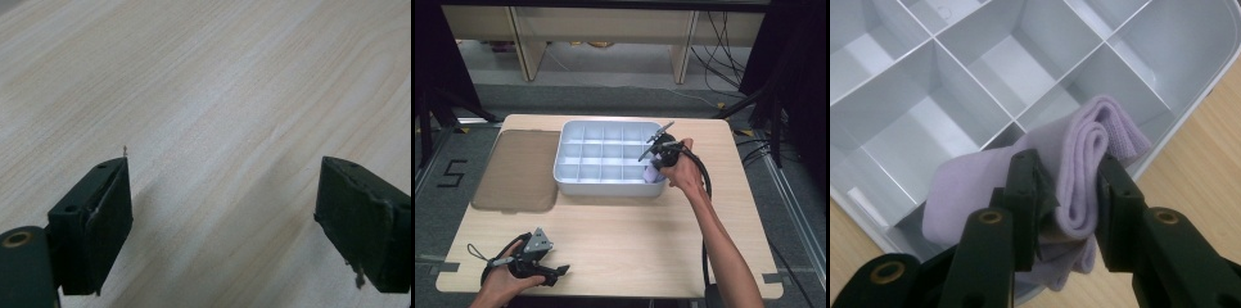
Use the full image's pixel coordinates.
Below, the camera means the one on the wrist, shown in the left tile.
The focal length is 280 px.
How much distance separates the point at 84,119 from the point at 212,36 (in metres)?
0.078

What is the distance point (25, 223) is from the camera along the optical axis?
4.26 inches

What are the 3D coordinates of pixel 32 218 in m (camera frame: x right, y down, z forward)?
(-0.068, 0.026, 0.109)

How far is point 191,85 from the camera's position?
0.135m

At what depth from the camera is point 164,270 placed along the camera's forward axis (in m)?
0.104

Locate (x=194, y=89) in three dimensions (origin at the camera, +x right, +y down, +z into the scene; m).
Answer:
(-0.005, -0.031, 0.134)

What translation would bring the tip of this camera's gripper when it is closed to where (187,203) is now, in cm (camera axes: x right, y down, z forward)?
(-1.6, 1.3, 0.0)

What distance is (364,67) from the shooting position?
0.144m

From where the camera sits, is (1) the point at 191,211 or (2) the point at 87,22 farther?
(2) the point at 87,22

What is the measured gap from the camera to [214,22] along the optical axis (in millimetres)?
151

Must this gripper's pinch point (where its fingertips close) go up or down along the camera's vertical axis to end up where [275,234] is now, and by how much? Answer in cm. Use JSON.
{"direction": "down", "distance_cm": 2.4}

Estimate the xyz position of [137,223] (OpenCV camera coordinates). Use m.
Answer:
(-0.027, 0.028, 0.110)

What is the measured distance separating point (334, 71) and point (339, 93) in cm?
1.4

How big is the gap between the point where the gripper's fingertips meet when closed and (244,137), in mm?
21

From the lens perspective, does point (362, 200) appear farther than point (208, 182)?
No

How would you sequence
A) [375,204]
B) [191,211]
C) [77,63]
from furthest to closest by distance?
[77,63] → [191,211] → [375,204]

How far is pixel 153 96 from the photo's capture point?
0.433 ft

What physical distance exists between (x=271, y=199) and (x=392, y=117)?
0.244 ft

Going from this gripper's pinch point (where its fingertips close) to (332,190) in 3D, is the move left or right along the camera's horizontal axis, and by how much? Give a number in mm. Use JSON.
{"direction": "right", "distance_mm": 30}

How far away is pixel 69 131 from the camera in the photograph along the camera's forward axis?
0.405ft

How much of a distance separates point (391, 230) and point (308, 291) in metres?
0.054

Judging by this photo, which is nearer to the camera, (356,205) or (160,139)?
(356,205)

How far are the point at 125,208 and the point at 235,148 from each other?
0.184 feet

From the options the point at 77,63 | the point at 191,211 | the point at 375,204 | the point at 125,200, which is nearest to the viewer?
the point at 375,204

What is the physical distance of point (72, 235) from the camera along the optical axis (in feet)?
0.209

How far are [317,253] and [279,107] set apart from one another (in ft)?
0.218

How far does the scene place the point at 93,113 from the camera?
12.7 centimetres
